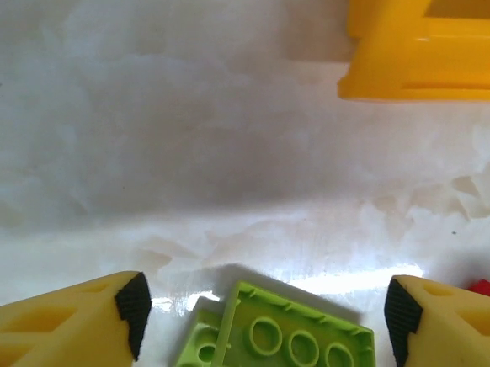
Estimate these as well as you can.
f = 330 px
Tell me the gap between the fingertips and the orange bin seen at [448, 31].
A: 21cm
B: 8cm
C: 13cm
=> B
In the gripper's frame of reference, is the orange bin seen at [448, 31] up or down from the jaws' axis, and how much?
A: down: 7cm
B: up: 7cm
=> B
